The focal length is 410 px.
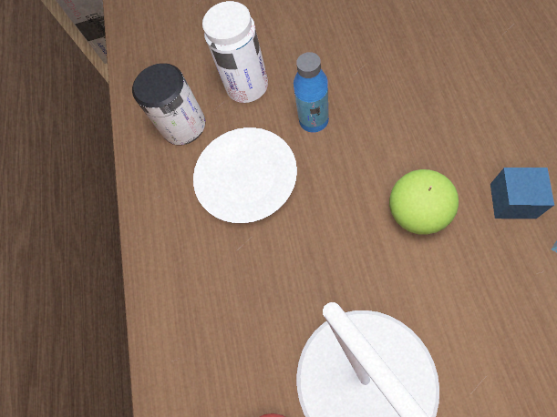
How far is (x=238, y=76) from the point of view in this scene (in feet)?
1.970

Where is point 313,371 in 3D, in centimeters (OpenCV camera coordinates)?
(4.1, 19.5, 49.4)

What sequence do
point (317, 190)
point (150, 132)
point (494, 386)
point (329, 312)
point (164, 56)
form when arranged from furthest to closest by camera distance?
point (164, 56) → point (150, 132) → point (317, 190) → point (494, 386) → point (329, 312)

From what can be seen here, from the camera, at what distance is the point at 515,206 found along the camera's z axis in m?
0.504

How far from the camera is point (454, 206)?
49.8 cm

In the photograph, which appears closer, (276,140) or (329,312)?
(329,312)

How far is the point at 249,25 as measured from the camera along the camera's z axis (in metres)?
0.542

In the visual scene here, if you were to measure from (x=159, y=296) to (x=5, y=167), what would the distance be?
1.299ft

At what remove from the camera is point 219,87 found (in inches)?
26.93

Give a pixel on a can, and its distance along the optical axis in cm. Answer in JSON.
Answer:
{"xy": [169, 103], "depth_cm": 55.5}

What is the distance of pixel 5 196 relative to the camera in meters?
0.699

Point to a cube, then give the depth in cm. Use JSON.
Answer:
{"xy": [521, 193], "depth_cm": 50.5}

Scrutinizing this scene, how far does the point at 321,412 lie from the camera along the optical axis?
47.7 centimetres

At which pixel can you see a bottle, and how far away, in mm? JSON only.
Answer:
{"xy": [311, 93], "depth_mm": 543}

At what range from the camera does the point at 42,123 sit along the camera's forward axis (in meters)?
0.867

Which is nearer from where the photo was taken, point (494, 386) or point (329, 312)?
point (329, 312)

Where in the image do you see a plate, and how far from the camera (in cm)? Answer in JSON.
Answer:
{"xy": [244, 175], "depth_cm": 61.5}

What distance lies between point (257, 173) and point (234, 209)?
0.067 meters

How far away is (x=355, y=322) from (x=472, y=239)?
0.190 m

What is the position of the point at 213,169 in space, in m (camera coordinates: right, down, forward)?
(-0.097, -0.058, 0.621)

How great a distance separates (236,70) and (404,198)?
294 millimetres
